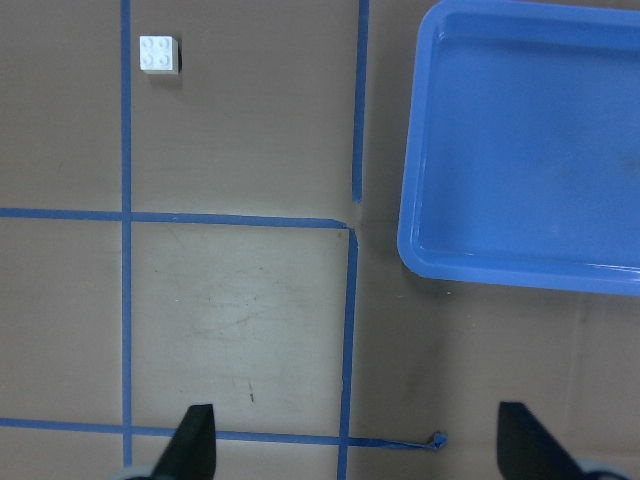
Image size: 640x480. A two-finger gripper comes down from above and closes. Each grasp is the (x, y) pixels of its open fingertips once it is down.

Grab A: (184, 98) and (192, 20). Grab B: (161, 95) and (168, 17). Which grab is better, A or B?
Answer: B

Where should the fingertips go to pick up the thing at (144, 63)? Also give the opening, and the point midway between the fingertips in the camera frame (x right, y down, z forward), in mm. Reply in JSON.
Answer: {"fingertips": [[135, 56], [187, 57]], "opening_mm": 53, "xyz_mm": [-162, -187, 466]}

